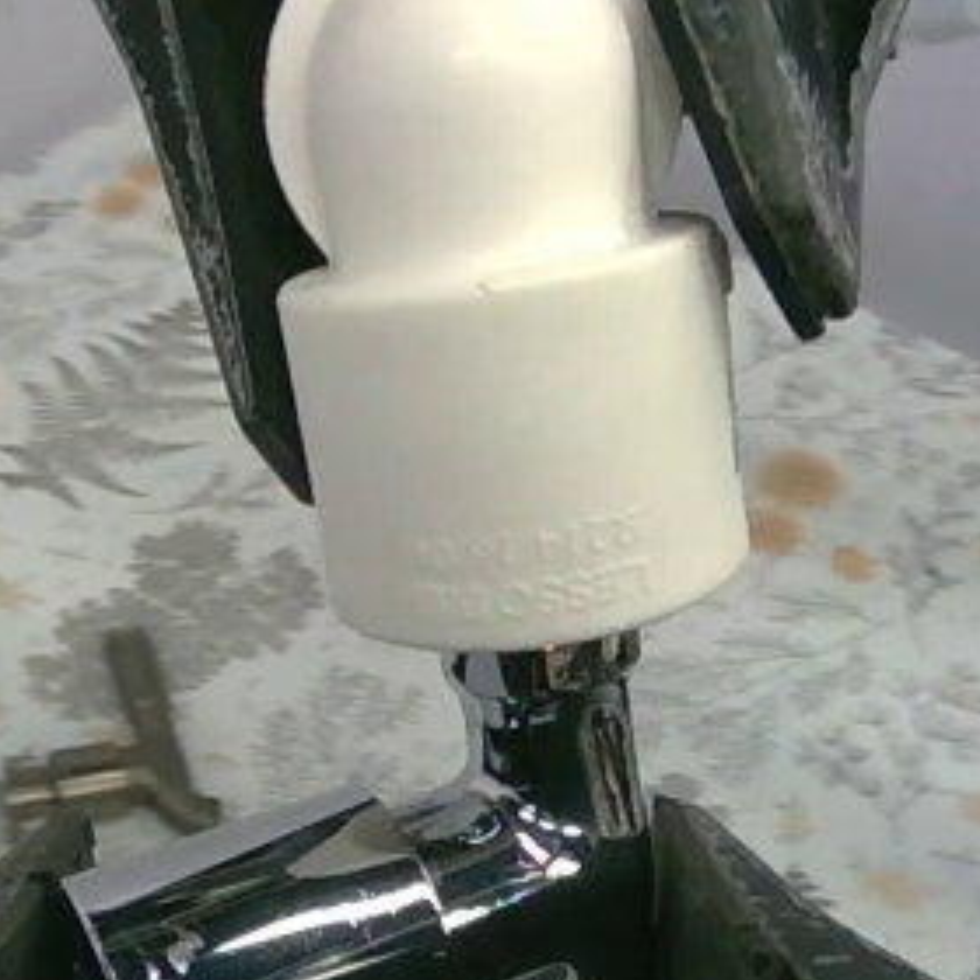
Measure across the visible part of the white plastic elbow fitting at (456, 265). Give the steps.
Actual size ≈ 3.6 cm
Endpoints: (279, 297), (703, 222)
Size in the image = sqrt((703 - 279)^2 + (297 - 222)^2) = 431 px
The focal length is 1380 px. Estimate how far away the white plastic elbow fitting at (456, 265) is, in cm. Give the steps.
Distance = focal length * actual size / size in the image = 1380 * 3.6 / 431 = 11.5 cm
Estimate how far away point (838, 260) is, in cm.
10.5
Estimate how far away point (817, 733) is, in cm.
56.1
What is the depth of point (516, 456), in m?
0.109
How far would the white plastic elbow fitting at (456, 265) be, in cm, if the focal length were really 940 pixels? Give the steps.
Distance = focal length * actual size / size in the image = 940 * 3.6 / 431 = 7.9 cm
